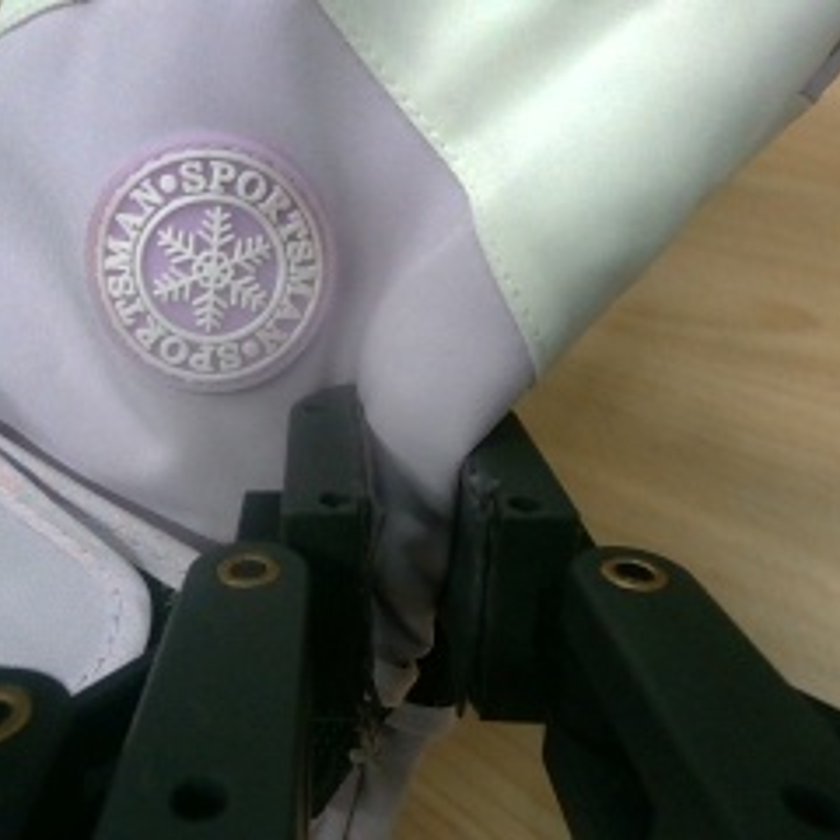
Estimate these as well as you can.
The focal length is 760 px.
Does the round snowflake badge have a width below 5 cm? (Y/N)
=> Y.
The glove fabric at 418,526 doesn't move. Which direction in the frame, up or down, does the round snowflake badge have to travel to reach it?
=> Down.
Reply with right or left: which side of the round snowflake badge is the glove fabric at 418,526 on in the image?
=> Right.
